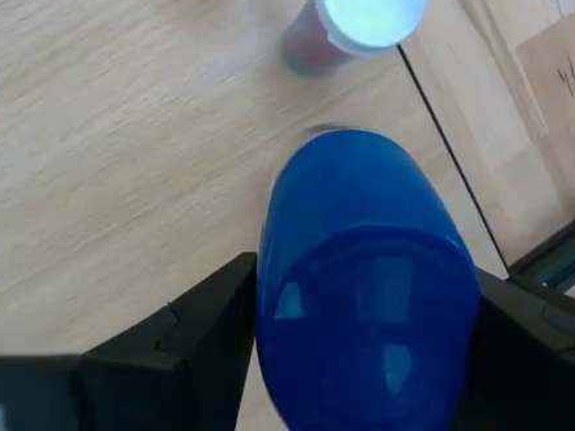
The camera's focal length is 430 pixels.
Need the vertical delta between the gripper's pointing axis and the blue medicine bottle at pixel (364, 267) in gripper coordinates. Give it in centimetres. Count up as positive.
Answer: 2.0
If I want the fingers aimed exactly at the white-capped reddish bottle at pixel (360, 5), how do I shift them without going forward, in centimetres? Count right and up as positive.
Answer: (0.3, 6.3)
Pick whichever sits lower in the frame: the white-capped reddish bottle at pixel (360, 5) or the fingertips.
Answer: the fingertips
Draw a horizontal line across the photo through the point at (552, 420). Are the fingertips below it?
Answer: no
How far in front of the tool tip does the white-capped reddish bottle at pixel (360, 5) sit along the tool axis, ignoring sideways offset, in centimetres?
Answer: 1.2
